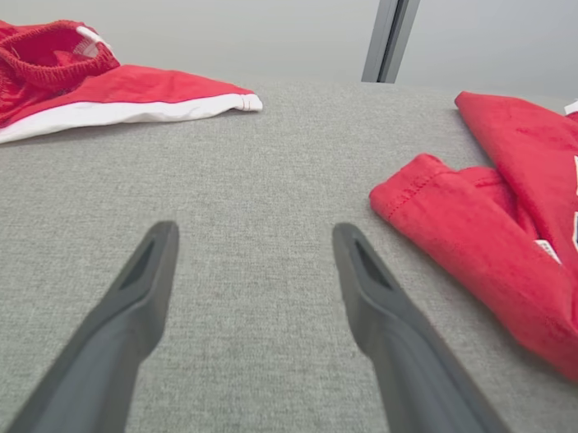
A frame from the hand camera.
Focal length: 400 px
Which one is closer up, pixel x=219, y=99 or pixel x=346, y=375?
pixel x=346, y=375
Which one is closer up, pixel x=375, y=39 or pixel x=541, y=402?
pixel x=541, y=402
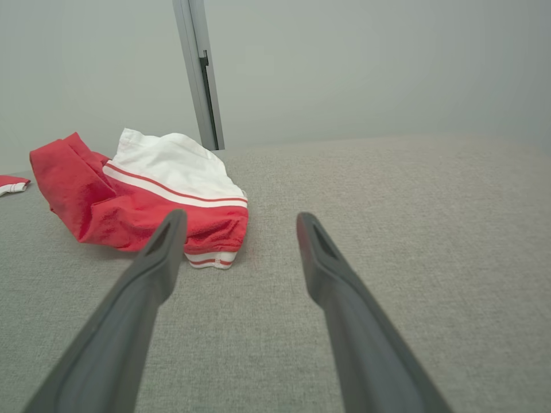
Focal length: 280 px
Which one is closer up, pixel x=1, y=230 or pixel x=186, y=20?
pixel x=1, y=230
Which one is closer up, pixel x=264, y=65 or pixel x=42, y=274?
pixel x=42, y=274
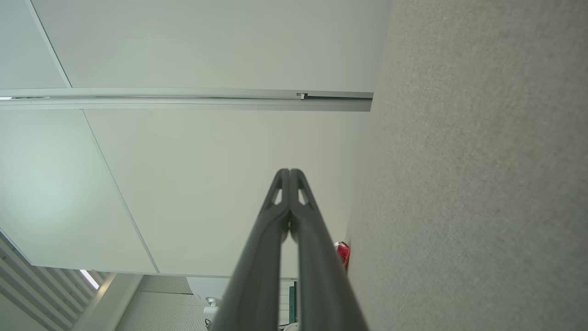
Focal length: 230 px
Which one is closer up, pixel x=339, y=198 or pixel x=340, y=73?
pixel x=340, y=73
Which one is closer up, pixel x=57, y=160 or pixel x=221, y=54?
pixel x=221, y=54
